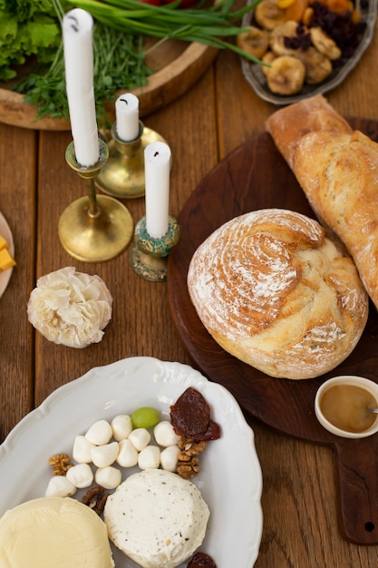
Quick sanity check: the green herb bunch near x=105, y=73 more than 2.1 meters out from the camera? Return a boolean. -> False
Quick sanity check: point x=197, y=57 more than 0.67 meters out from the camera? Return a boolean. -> True
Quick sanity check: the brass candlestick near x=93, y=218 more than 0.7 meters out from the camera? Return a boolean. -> True
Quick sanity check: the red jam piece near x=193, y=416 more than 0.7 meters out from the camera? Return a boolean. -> True
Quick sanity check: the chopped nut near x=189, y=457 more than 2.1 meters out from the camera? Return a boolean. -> False
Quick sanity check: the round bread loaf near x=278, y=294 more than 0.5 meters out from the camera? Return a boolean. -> True
